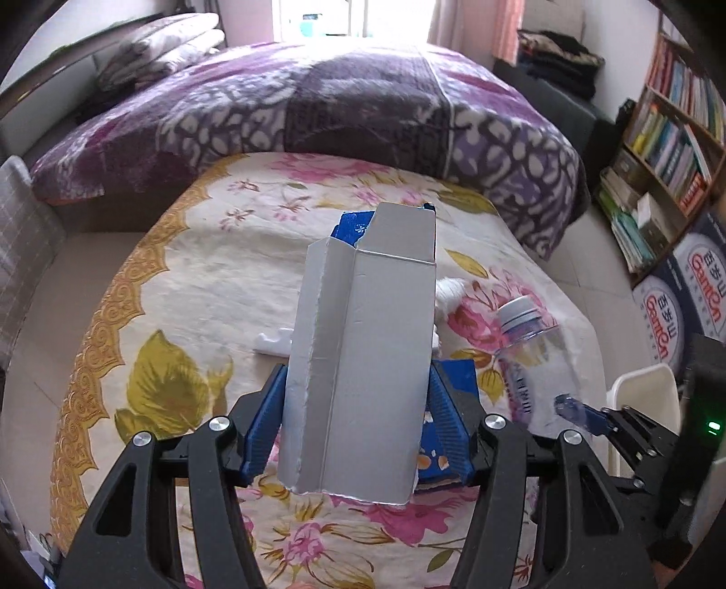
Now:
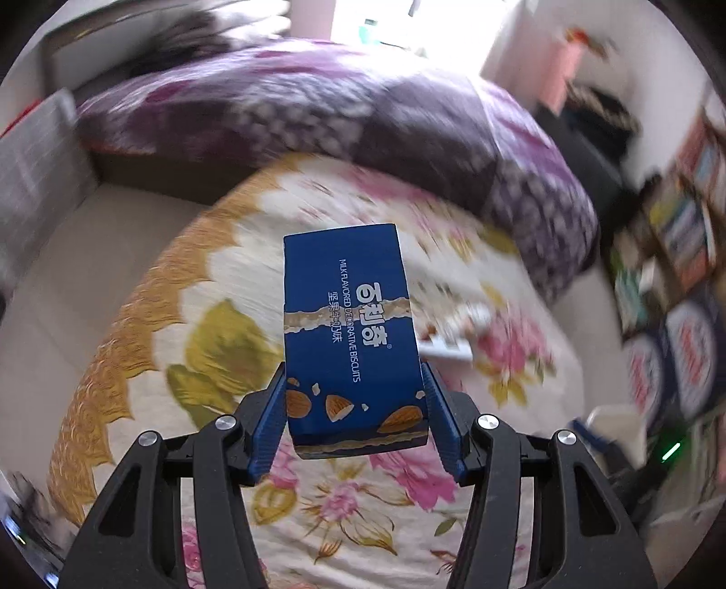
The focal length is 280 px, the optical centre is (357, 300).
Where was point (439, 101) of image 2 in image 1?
[373, 66]
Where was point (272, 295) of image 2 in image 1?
[200, 318]
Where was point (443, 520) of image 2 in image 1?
[436, 554]
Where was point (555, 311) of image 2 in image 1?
[550, 266]
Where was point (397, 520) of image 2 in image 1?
[376, 559]
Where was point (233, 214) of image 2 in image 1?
[162, 238]
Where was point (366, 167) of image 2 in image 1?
[301, 152]
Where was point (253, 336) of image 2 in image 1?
[184, 368]
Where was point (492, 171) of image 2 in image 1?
[441, 120]
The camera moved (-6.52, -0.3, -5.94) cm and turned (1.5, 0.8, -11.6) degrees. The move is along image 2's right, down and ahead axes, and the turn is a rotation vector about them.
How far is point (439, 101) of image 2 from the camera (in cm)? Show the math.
Same point in image 1: (373, 66)
Lens distortion: too large to triangulate
Depth by eye: about 53.2 cm
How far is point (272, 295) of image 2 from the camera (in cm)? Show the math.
Same point in image 1: (200, 318)
Lens distortion: too large to triangulate
Depth by eye: about 30.1 cm
